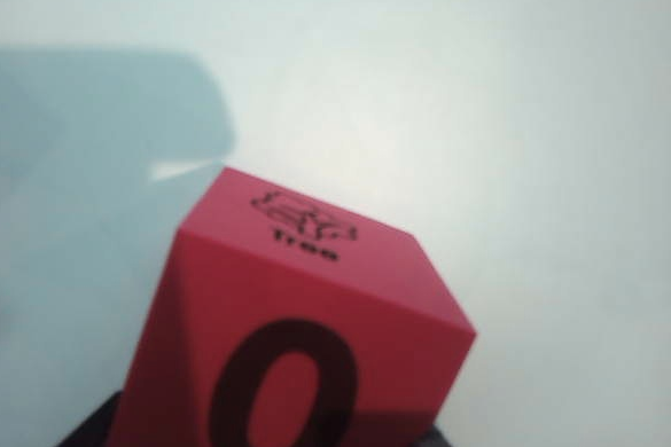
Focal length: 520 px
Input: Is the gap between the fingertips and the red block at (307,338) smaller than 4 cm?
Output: yes
